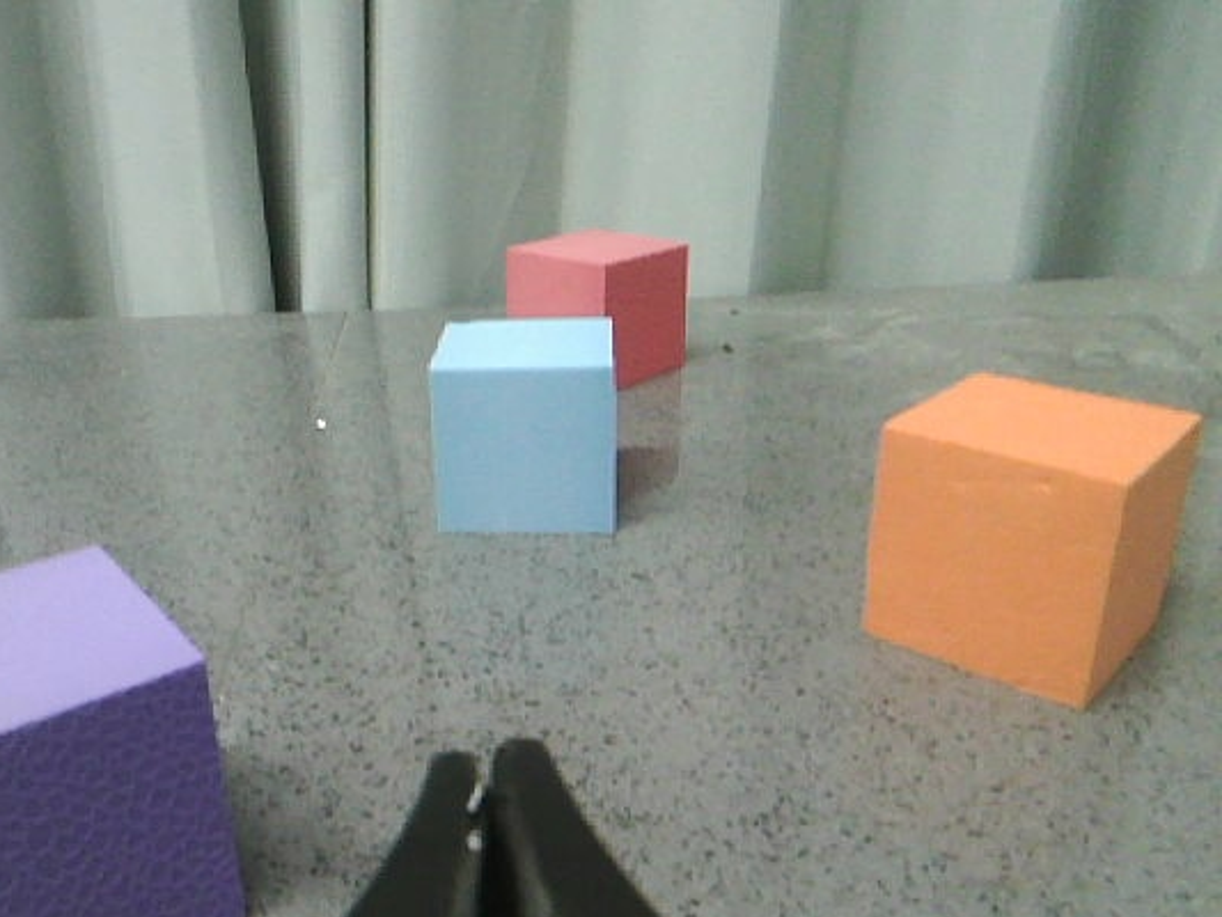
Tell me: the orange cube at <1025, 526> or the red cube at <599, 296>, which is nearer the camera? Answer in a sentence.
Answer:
That would be the orange cube.
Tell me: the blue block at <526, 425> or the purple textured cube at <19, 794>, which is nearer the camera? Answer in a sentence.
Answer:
That would be the purple textured cube.
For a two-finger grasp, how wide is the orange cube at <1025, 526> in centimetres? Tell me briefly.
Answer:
Best guess: 8.0 centimetres.
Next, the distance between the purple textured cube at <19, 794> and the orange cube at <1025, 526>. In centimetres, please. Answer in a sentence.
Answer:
I get 23.1 centimetres.
